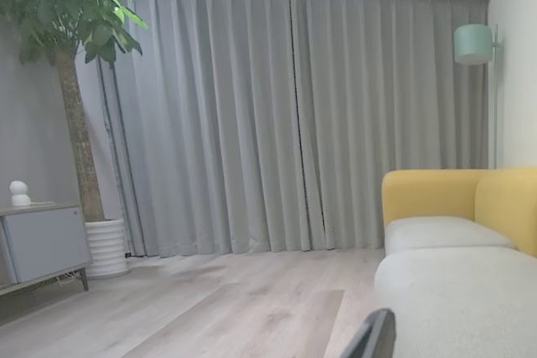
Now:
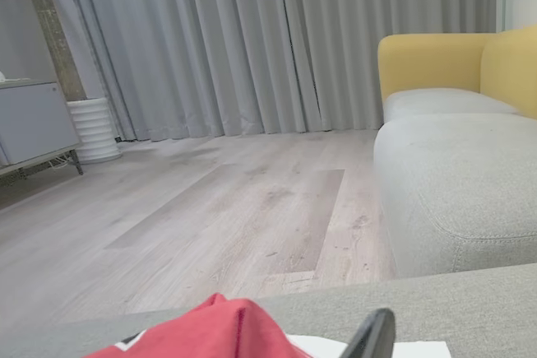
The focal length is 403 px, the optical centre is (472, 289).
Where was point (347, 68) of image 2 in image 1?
[353, 195]
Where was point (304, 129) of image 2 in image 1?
[309, 248]
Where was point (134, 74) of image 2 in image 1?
[154, 197]
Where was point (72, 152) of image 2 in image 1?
[81, 269]
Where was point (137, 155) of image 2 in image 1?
[144, 271]
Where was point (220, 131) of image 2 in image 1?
[228, 249]
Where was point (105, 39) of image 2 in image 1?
[132, 166]
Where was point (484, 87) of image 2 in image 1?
[479, 216]
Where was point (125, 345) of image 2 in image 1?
out of view
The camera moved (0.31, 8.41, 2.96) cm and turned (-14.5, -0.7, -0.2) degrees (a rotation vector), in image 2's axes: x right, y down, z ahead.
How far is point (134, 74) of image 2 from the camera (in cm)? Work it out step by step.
Match in image 1: (154, 197)
Lens distortion: too large to triangulate
Estimated depth: about 276.5 cm
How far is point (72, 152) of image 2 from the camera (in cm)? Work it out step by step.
Match in image 1: (81, 269)
Lens distortion: too large to triangulate
Estimated depth: about 208.0 cm
